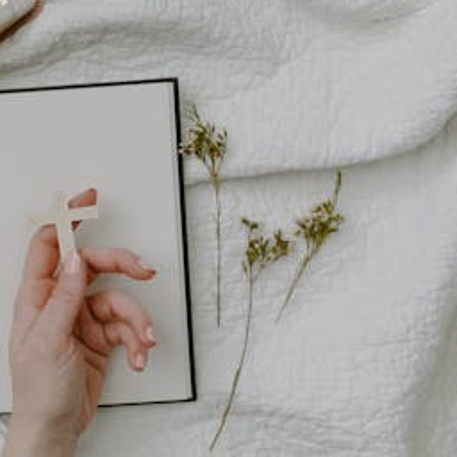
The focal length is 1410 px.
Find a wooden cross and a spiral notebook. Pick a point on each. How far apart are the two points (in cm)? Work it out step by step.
Wooden cross: pixel (65, 220), depth ≈ 85.8 cm
Spiral notebook: pixel (25, 186), depth ≈ 90.3 cm
Difference in the image plane ≈ 3.2 cm
Depth difference = 90.3 − 85.8 = 4.5 cm
Total distance = √(difference in the image plane² + depth difference²) = √(3.2² + 4.5²) = 5.5 cm
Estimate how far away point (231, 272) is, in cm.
90.8
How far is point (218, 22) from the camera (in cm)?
89.9
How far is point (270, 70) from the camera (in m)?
0.908
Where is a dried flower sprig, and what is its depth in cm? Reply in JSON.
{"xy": [252, 272], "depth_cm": 90.6}
